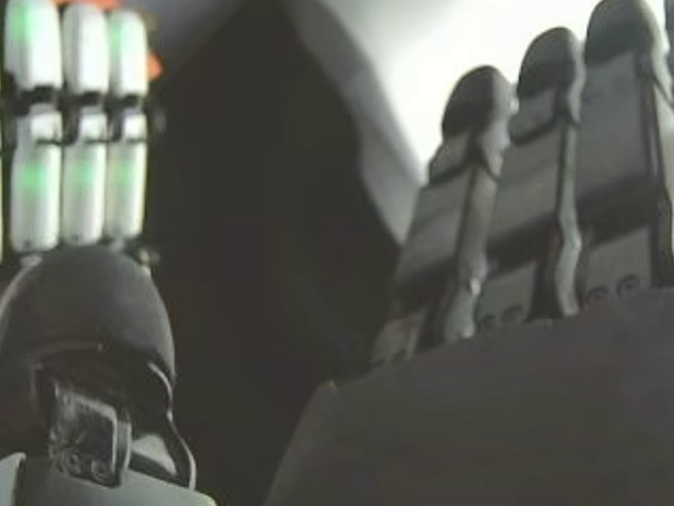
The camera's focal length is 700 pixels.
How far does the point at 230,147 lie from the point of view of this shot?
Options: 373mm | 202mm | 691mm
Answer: 691mm
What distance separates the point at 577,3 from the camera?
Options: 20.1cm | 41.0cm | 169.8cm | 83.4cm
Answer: 41.0cm
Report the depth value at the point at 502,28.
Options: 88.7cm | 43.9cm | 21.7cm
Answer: 43.9cm
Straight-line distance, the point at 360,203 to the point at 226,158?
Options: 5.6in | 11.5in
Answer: 5.6in
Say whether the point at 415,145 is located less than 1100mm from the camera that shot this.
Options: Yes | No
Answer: Yes
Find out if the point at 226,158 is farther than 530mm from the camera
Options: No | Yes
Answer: Yes
